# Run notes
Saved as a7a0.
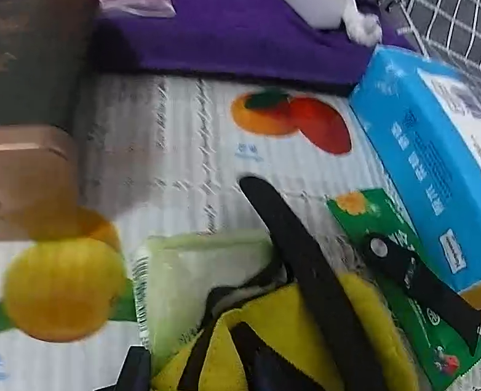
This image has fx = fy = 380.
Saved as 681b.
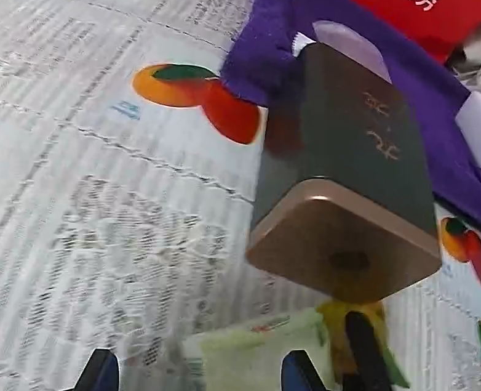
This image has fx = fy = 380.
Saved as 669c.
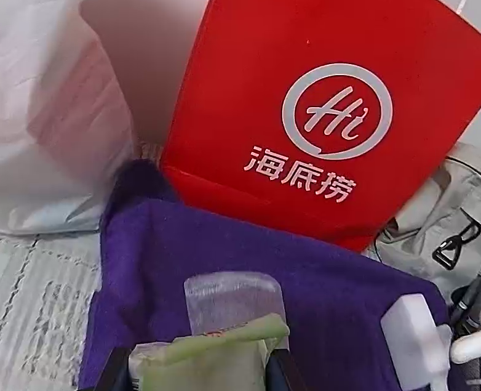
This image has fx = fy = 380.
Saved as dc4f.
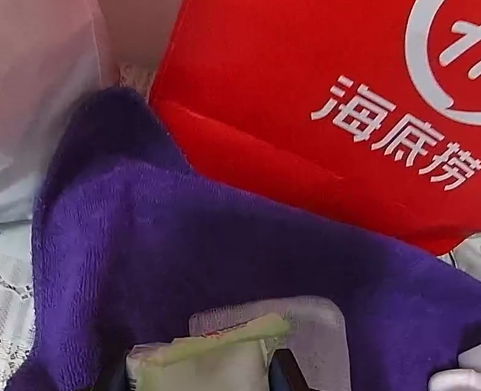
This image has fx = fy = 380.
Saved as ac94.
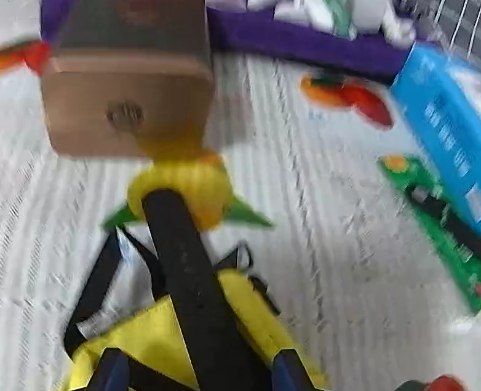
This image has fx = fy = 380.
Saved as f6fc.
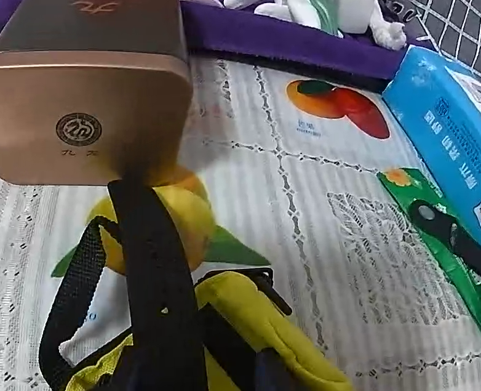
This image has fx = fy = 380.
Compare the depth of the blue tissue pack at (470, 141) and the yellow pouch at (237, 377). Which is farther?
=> the blue tissue pack
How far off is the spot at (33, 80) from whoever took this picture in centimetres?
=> approx. 11.2 cm
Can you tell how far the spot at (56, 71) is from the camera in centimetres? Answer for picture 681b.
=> approx. 19.6 cm
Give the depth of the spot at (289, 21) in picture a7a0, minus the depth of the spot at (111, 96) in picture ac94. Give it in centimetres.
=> 15.1 cm
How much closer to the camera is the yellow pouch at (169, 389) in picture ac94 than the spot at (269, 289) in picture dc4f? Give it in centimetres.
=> 5.3 cm
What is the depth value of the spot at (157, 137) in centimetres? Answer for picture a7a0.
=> approx. 20.5 cm
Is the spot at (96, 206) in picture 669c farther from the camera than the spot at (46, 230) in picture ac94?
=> yes
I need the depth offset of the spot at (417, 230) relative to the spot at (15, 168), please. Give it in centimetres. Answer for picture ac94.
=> approx. 5.0 cm
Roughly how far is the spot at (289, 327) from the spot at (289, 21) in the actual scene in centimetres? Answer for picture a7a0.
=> approx. 28.0 cm
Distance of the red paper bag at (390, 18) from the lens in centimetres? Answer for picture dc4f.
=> approx. 12.1 cm
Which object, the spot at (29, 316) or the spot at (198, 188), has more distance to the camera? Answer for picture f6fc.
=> the spot at (198, 188)
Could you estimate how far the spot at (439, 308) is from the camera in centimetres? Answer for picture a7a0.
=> approx. 17.8 cm
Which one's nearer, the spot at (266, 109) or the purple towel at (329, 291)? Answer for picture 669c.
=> the spot at (266, 109)
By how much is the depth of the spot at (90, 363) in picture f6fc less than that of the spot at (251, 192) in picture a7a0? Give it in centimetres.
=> 6.4 cm
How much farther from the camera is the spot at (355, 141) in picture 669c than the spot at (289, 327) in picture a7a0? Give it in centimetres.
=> 16.6 cm
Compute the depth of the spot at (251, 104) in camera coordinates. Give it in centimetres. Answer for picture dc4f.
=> approx. 16.3 cm
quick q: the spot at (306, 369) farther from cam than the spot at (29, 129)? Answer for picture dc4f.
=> yes
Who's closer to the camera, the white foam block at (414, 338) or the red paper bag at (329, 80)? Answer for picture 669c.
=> the red paper bag
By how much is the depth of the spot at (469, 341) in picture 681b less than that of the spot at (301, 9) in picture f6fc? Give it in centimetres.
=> 4.5 cm
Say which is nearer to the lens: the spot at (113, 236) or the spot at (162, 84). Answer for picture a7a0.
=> the spot at (113, 236)
